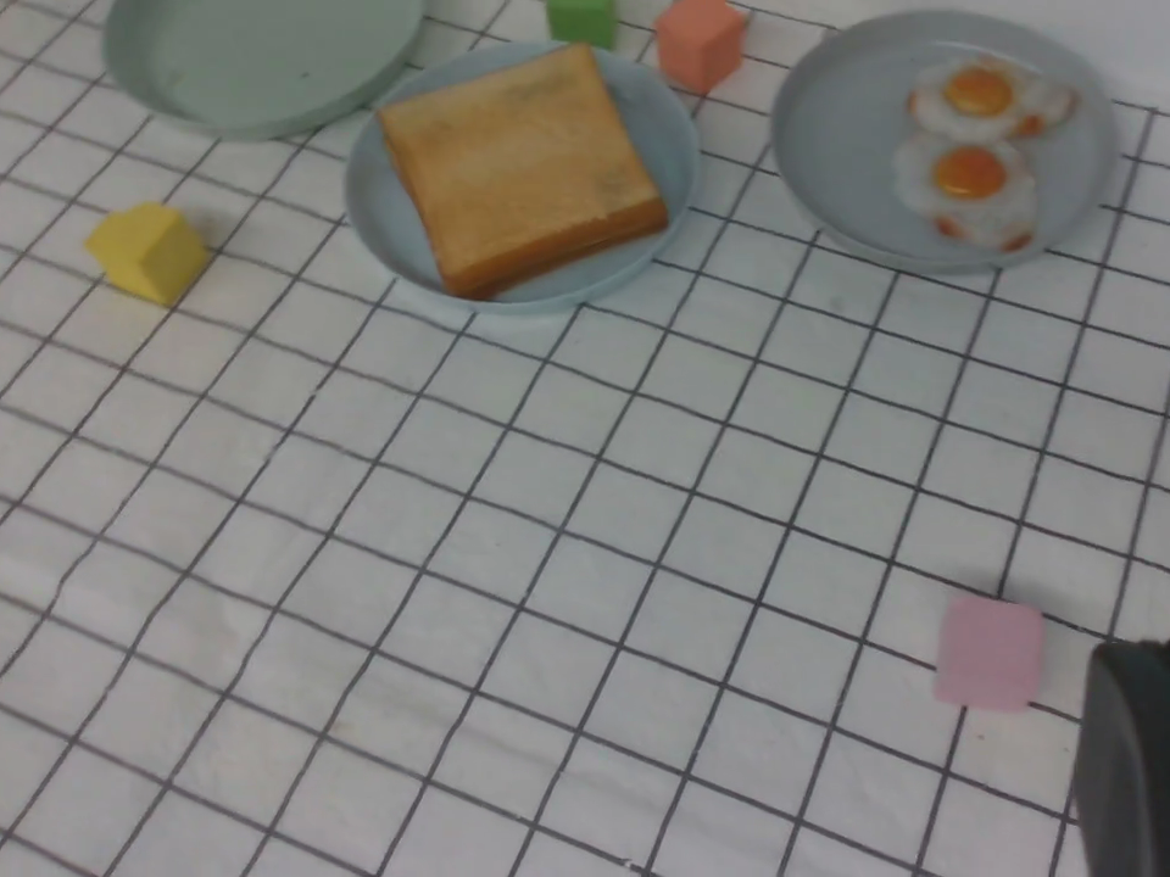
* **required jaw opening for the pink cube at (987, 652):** 1.6 in
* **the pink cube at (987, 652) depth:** 17.1 in
